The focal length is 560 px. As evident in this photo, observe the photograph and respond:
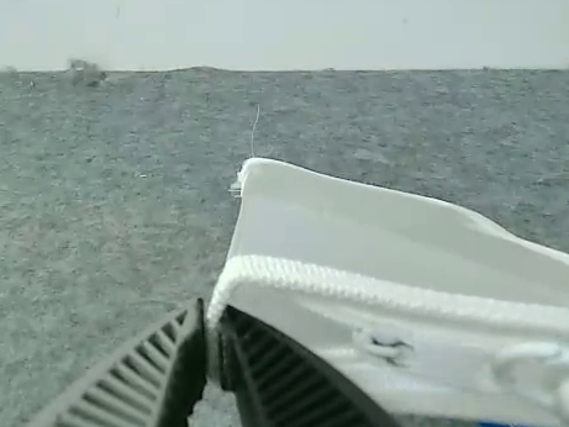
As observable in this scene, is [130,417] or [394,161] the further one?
[394,161]

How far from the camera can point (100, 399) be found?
9.2 centimetres

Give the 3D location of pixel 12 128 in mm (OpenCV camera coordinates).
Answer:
(-220, -69, 447)

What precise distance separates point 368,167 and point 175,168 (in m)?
0.140

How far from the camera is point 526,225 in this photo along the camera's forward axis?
360 millimetres

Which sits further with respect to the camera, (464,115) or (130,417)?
(464,115)

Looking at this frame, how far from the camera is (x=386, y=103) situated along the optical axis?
456 millimetres

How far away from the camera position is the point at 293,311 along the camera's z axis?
13.6cm

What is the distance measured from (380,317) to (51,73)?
18.43 inches

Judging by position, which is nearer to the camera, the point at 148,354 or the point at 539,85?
the point at 148,354

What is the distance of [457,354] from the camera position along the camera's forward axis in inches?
5.34

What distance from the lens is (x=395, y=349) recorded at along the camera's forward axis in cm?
13.5

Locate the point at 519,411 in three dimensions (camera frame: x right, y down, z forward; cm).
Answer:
(5.9, 5.0, 14.2)

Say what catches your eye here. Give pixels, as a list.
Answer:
- pouch (426, 269)

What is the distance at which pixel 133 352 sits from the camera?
107mm

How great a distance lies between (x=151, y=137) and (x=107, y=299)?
156 millimetres

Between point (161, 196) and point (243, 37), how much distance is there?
0.202 m

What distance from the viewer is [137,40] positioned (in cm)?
52.1
